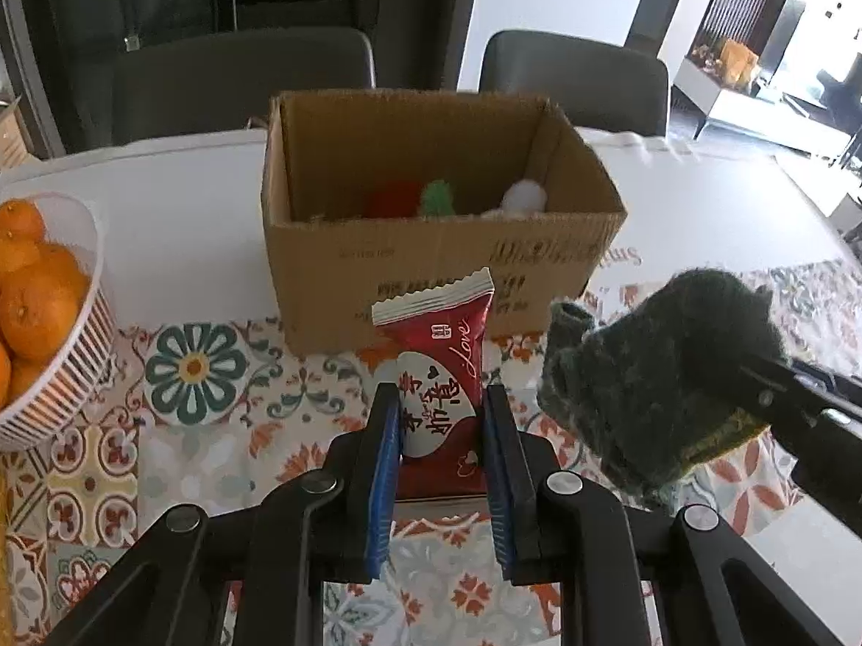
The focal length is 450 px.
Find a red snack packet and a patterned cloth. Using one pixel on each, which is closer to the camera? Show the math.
Red snack packet: pixel (439, 327), depth ≈ 11.6 cm
Patterned cloth: pixel (210, 416), depth ≈ 30.5 cm
Compare the depths: 11.6 < 30.5
Closer to the camera: red snack packet
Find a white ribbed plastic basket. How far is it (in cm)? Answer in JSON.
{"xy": [79, 230], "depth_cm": 32.9}
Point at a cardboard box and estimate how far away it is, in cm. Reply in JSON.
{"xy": [336, 143], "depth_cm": 35.8}
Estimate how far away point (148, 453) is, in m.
0.274
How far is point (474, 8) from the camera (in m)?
1.204
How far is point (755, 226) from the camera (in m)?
0.581
